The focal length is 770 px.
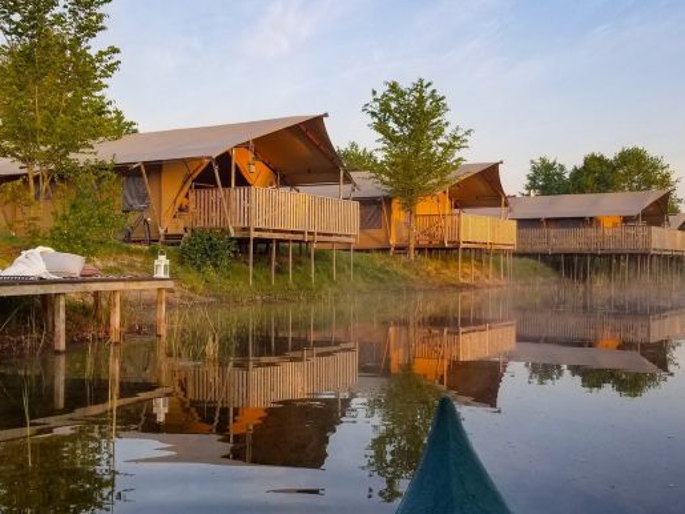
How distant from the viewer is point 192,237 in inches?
914

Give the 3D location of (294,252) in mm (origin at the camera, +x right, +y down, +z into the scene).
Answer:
(-1902, -184, 30397)

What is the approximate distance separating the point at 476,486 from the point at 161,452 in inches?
160

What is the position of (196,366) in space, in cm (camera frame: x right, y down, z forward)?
(-215, 161, 1126)

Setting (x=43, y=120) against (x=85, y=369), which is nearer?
(x=85, y=369)

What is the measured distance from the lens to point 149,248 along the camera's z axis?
22705 millimetres

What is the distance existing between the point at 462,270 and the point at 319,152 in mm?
14358

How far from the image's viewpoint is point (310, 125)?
84.6 feet

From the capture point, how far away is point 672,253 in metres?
47.0

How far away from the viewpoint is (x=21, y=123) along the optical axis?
61.6 feet

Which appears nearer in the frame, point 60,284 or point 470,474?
point 470,474

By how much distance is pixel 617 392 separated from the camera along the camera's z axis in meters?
10.1

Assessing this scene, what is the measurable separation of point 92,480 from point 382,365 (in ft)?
22.0

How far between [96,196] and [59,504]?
1466 cm

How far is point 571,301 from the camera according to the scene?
94.8 ft

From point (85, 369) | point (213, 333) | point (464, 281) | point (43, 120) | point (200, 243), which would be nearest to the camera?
point (85, 369)

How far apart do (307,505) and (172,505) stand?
3.05 feet

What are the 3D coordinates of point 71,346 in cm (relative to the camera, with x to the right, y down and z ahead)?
(-467, 154, 1316)

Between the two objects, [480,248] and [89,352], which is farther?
[480,248]

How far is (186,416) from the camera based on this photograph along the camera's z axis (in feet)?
26.5

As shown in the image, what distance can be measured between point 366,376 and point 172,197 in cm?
1562

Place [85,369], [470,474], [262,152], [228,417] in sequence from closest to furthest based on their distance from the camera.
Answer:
[470,474] < [228,417] < [85,369] < [262,152]

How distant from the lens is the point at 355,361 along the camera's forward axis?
12.3m
